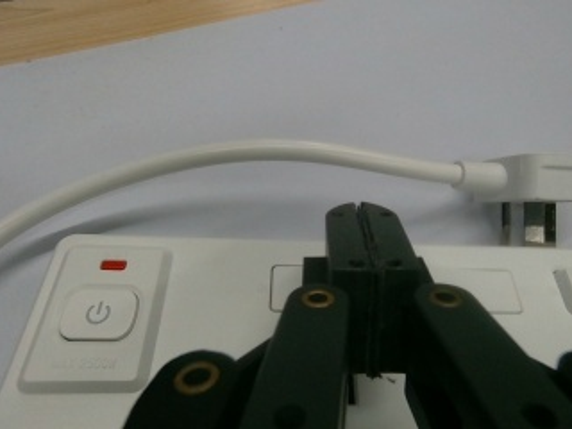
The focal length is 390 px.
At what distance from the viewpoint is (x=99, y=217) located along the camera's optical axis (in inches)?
5.98

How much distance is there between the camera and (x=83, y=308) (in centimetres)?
10.4

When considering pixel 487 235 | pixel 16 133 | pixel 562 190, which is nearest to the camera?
pixel 562 190

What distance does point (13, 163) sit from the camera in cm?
16.4

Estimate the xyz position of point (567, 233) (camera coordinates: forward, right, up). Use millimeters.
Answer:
(154, 119, -8)

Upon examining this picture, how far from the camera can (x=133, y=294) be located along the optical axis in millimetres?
106

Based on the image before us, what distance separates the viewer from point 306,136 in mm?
178

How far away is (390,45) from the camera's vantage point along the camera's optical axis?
0.218 m

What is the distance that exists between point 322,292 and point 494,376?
31 millimetres

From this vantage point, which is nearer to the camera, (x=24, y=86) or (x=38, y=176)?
(x=38, y=176)

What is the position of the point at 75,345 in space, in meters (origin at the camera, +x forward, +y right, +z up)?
(0.099, -0.051, -0.032)

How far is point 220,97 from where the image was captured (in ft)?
0.621

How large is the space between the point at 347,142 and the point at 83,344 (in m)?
0.128

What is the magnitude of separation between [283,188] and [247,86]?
64 mm

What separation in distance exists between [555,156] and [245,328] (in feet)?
0.380

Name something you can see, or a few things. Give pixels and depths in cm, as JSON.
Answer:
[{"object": "white plug", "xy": [547, 179], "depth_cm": 12.4}, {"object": "square power button", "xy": [99, 315], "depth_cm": 10.3}]

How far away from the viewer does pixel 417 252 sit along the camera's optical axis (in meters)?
0.117

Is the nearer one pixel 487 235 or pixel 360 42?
pixel 487 235
